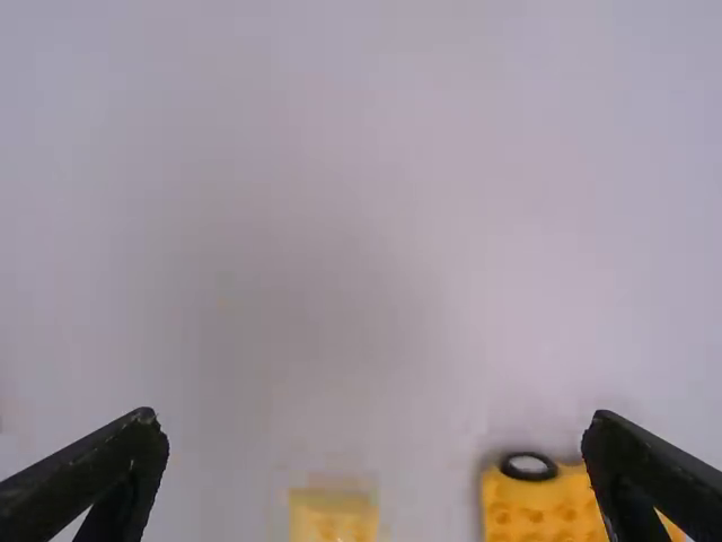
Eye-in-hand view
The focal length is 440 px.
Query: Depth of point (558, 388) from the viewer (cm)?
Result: about 23.2 centimetres
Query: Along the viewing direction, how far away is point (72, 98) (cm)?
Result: about 23.9 centimetres
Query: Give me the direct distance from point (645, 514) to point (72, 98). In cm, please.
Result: about 30.2 centimetres
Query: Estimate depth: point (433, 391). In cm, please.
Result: about 23.4 centimetres
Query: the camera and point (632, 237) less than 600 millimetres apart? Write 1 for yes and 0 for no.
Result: 1
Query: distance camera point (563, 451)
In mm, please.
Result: about 232 millimetres
